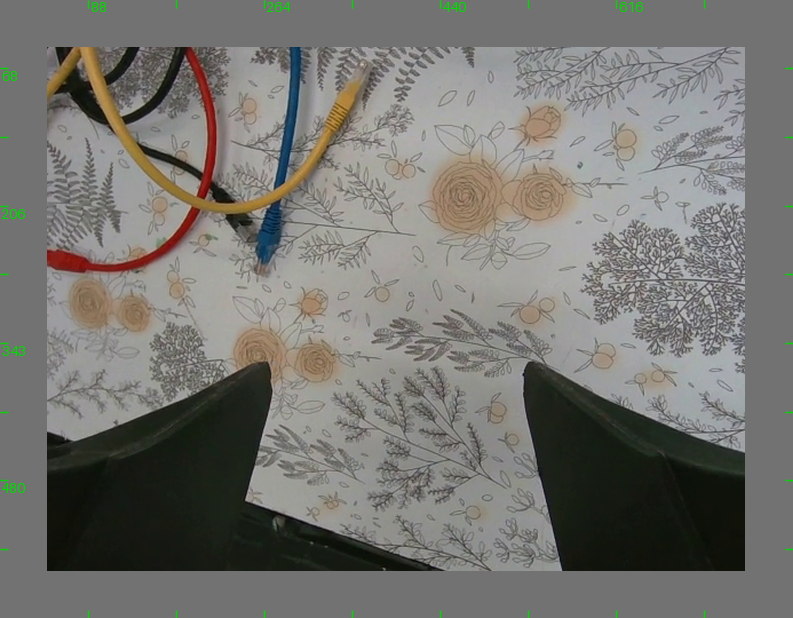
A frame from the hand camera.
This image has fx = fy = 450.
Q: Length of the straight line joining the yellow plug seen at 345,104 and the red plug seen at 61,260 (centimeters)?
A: Approximately 23.9 centimeters.
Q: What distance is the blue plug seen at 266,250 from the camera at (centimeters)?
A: Its depth is about 28.5 centimeters.
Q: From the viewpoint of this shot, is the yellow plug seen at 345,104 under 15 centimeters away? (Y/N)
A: N
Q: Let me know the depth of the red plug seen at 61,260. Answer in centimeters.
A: Looks like 32.7 centimeters.
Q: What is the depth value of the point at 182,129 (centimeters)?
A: It's 30.5 centimeters away.
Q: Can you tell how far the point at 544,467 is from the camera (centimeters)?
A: Estimated at 12.7 centimeters.
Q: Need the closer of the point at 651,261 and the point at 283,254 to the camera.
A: It looks like the point at 651,261 is nearer.
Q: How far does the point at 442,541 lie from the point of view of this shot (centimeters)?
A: Its depth is about 28.7 centimeters.
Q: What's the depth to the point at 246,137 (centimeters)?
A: Maybe 29.4 centimeters.
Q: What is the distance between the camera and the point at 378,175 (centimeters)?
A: The camera is 27.5 centimeters from the point at 378,175.
